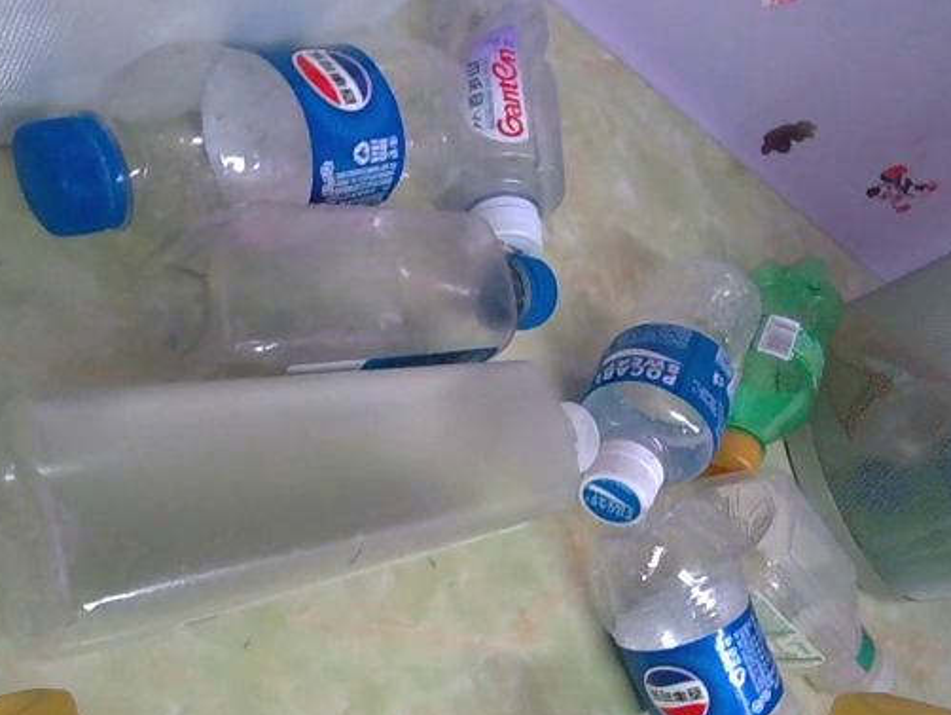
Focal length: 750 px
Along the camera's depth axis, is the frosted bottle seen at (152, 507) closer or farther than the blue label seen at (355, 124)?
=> Closer
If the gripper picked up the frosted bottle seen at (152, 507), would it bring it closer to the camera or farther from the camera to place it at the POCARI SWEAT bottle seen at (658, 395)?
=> Farther
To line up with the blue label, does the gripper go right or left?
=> Left
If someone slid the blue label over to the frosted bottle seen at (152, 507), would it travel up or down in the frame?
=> Down
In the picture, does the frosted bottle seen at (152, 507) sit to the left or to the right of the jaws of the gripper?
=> Left
